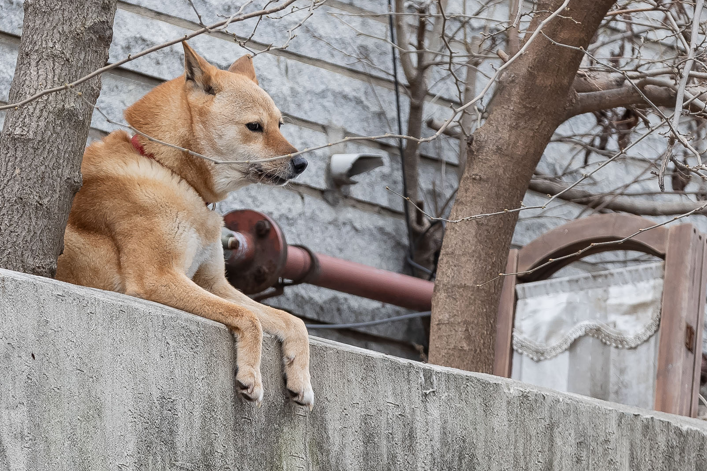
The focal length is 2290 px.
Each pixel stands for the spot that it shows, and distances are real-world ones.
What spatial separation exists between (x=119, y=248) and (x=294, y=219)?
446 cm

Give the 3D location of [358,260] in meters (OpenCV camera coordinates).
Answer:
(0.03, 0.12, 11.43)

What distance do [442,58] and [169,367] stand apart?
697 centimetres

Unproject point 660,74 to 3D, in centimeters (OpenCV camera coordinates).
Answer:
(126, -66, 938)

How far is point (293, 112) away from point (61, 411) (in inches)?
250

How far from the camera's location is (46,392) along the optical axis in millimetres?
4832

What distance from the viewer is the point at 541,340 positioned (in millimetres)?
9892

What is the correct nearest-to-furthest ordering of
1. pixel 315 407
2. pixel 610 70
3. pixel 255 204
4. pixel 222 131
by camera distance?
pixel 315 407, pixel 222 131, pixel 610 70, pixel 255 204

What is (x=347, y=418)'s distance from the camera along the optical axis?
599 cm

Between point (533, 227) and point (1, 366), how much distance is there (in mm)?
7765

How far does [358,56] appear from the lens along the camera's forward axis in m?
11.5

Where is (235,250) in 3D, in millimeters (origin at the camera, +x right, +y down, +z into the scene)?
(-492, 62, 9615)

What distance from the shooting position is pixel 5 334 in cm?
473

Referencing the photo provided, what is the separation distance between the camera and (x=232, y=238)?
9.51m

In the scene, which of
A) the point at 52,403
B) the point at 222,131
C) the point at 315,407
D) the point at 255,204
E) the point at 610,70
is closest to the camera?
the point at 52,403

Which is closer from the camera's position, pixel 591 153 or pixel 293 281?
pixel 293 281

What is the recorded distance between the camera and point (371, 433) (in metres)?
6.06

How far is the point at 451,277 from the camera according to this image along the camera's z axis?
329 inches

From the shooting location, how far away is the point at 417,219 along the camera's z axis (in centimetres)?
1152

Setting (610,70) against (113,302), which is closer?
(113,302)

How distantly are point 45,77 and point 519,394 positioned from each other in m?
1.68

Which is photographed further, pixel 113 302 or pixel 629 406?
pixel 629 406

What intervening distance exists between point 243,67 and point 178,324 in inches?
109
